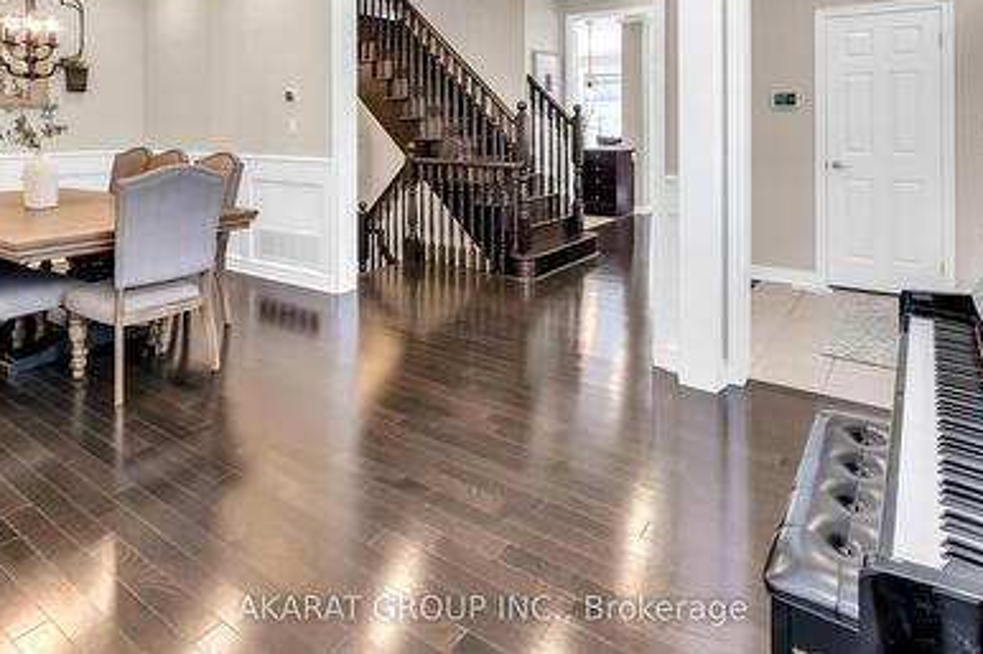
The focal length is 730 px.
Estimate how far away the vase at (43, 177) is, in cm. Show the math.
Edge pixels: (38, 152), (42, 209)
True size ≈ 32.9 cm
Size in the image = √((42 − 38)² + (209 − 152)²) = 57 px
Distance = focal length × true size / size in the image = 730 × 32.9 / 57 = 421.4 cm
